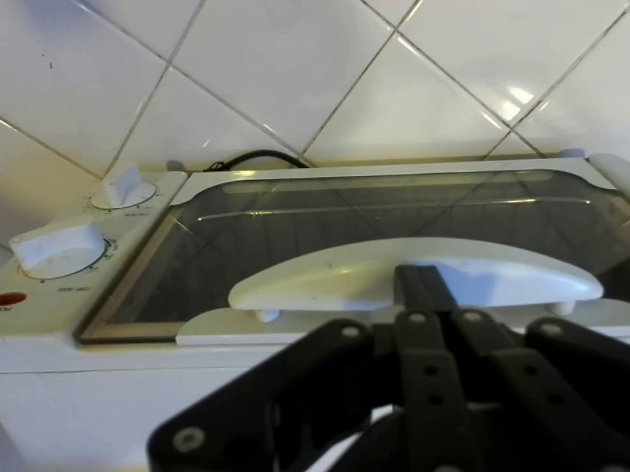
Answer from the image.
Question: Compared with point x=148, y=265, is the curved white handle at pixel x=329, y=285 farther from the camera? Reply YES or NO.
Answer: NO

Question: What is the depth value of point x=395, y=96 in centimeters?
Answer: roughly 34.0 centimetres

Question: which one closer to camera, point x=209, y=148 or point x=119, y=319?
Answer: point x=119, y=319

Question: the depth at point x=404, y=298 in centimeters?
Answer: roughly 14.5 centimetres

